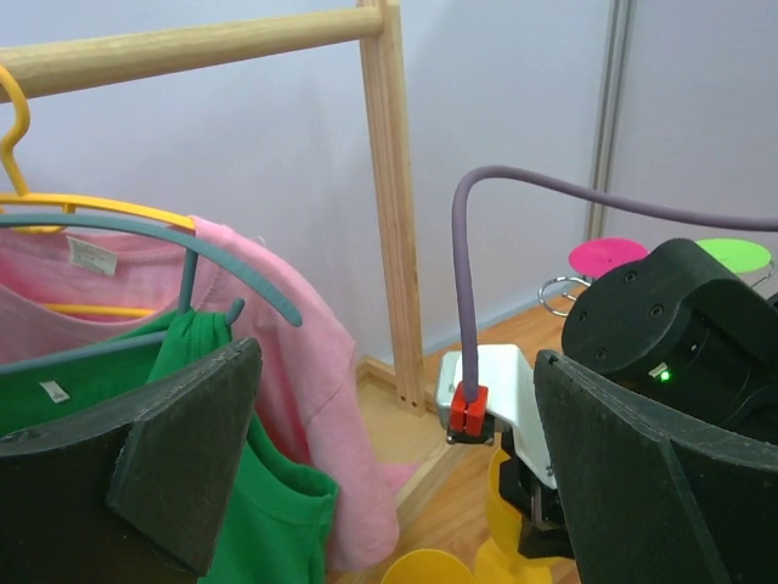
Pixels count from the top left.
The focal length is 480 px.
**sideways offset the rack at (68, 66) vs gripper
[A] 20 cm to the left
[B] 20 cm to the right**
A

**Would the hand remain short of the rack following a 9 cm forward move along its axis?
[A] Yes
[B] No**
A

